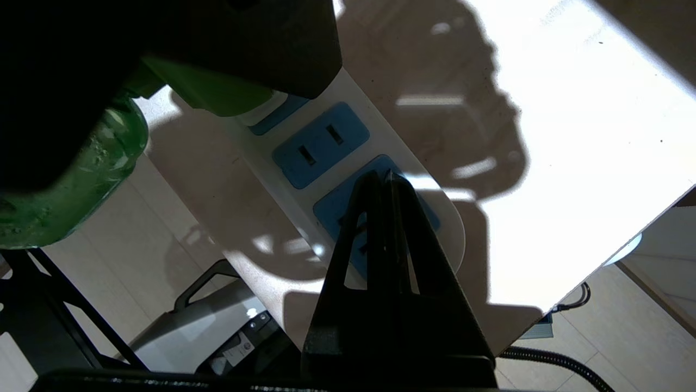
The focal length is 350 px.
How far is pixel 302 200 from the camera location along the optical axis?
0.415 feet

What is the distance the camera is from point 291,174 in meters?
0.13

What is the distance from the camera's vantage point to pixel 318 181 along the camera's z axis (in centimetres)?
12.6
